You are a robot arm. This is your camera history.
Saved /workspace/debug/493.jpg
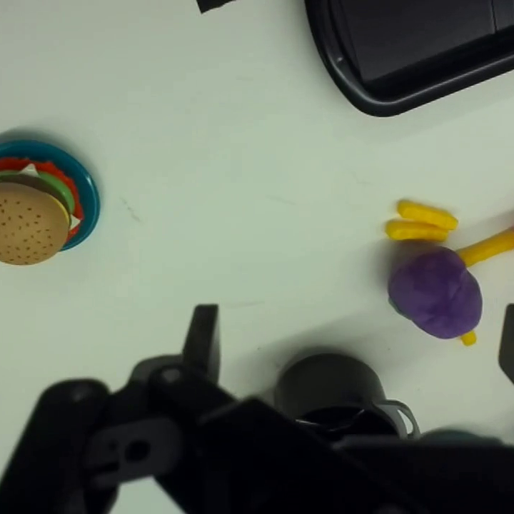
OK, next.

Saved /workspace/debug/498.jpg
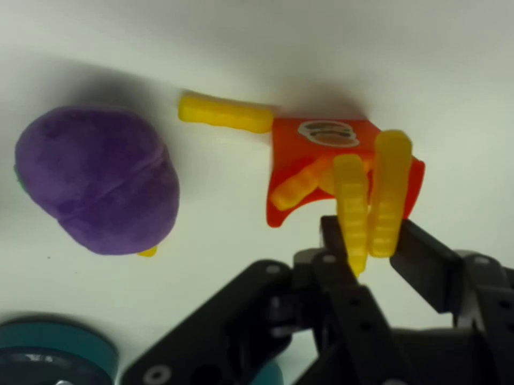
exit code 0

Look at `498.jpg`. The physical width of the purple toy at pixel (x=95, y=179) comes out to 3 in.
